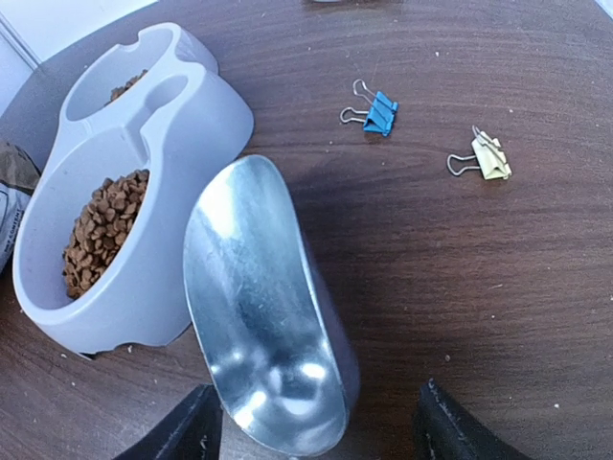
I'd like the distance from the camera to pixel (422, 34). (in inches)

9.1

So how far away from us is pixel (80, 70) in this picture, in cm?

39.7

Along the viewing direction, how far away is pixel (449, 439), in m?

0.068

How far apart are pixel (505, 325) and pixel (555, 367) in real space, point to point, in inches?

1.4

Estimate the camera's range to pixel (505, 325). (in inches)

5.0

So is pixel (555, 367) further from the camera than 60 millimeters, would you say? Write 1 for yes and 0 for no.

1

